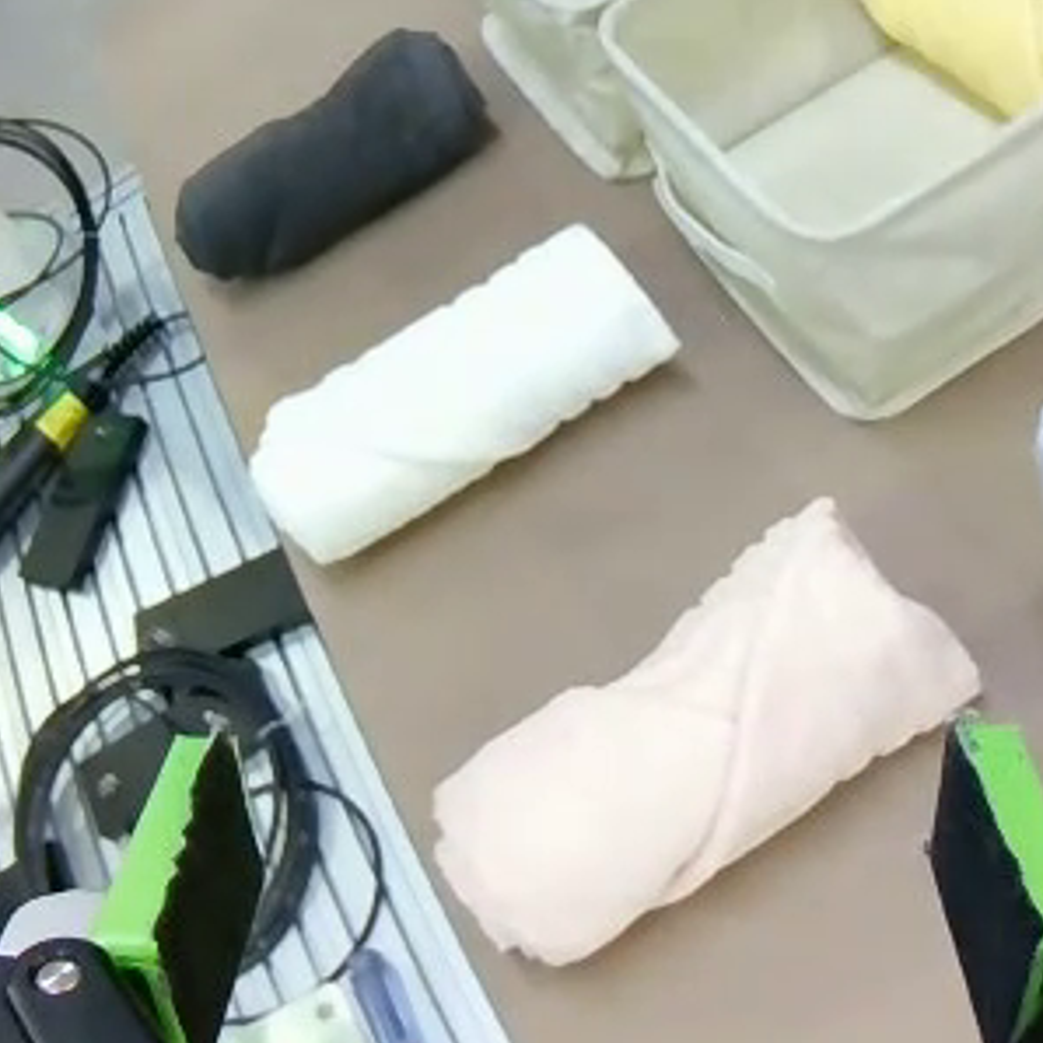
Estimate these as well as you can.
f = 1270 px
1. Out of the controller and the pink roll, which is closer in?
the pink roll
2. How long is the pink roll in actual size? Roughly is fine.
about 21cm
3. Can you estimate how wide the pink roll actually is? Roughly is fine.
about 9cm
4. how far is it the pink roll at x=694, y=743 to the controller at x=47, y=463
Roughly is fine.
about 69cm
